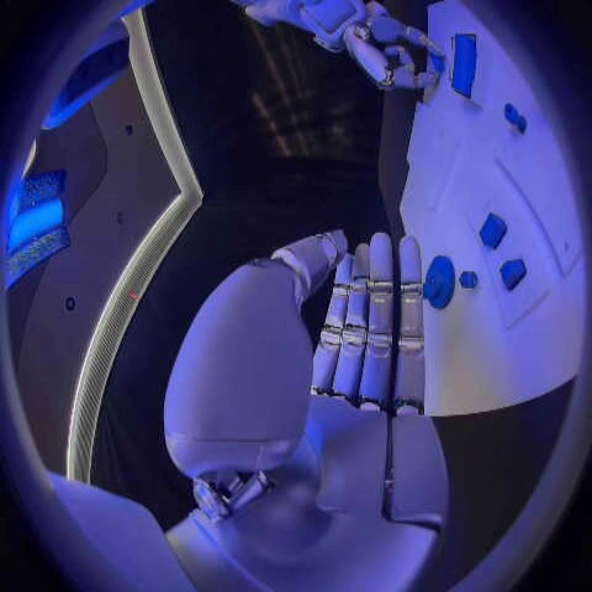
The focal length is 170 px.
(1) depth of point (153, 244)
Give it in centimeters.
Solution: Roughly 103 centimeters from the viewpoint.
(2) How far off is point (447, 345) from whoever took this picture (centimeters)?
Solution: 18 centimeters.
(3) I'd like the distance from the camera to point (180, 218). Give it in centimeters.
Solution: It's about 122 centimeters away.
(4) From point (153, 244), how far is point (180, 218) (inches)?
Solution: Somewhere around 12 inches.
